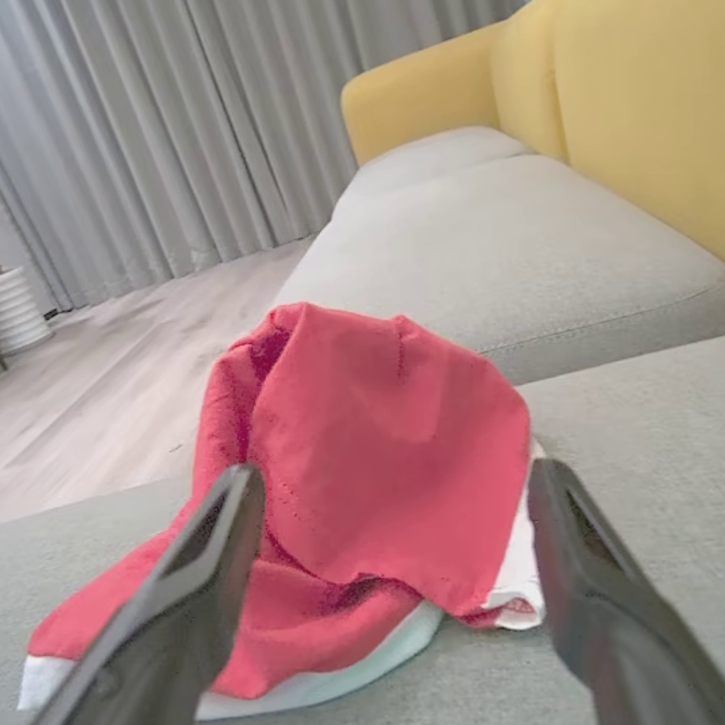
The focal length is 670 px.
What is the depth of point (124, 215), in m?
3.694
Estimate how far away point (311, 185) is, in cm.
359.0
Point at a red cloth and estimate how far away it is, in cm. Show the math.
Position in the image: (376, 419)
Endpoints: (249, 697), (329, 309)
Span in pixels = √((329 − 249)² + (697 − 309)²) = 396 px
Physical span ≈ 14.5 cm
Depth = focal length × physical span ÷ span in pixels = 670 × 14.5 ÷ 396 = 24.5 cm
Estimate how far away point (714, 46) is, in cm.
63.6
